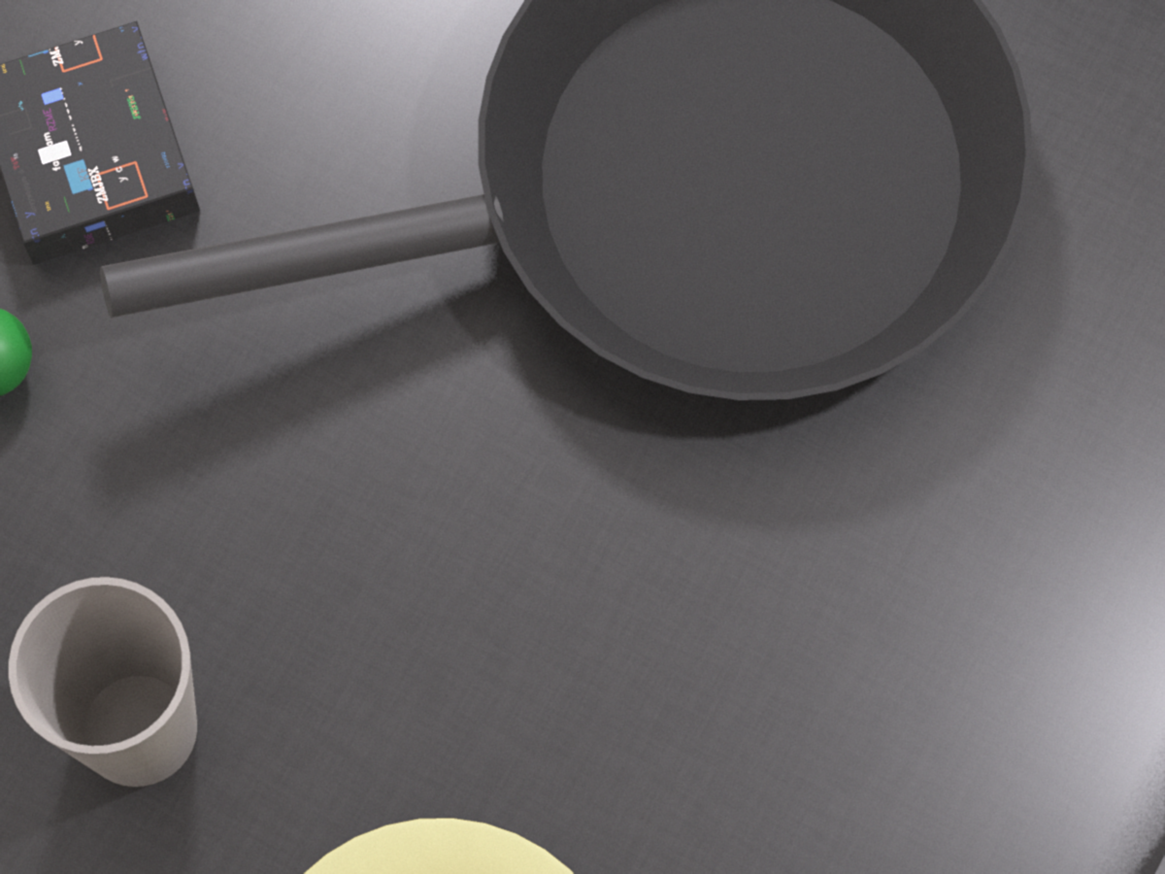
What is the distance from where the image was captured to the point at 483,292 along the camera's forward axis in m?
1.442

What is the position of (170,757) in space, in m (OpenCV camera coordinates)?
(-0.169, 0.131, 1.341)

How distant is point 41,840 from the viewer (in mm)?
1367

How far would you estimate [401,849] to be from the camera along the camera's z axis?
53.10 inches

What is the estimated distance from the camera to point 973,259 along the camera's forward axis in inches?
55.67

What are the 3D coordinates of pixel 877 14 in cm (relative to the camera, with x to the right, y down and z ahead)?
(13.3, -19.0, 147.3)

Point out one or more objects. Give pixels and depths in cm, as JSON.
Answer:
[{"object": "box", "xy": [88, 145], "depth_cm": 143.7}]

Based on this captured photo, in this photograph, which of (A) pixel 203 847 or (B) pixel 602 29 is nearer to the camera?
(A) pixel 203 847

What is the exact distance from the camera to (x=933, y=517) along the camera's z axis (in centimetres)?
140.7

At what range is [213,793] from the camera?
1373mm

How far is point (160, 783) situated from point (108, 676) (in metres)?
0.050

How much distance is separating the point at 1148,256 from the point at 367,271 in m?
0.344

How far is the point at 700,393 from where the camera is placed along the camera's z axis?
137.8 cm

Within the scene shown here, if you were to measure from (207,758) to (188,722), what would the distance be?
5.1cm

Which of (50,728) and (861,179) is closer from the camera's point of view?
(50,728)

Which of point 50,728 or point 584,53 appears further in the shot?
point 584,53

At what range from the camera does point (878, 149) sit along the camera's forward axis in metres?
1.457

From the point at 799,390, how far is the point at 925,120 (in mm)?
160
